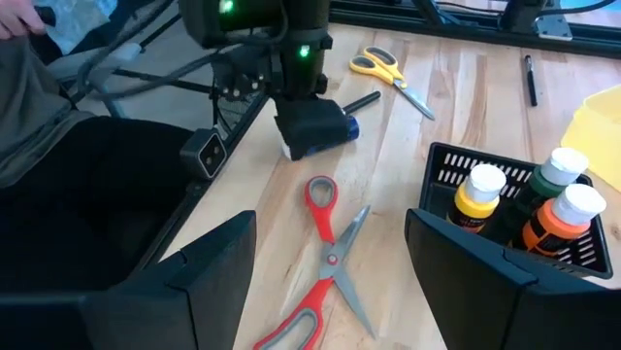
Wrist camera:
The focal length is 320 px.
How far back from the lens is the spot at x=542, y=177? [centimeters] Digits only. 28.1
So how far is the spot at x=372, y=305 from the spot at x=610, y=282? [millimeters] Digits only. 228
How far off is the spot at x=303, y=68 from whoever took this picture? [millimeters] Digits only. 305
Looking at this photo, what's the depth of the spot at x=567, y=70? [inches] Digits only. 20.1
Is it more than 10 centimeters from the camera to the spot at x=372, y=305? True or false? True.
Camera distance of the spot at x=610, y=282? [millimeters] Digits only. 296
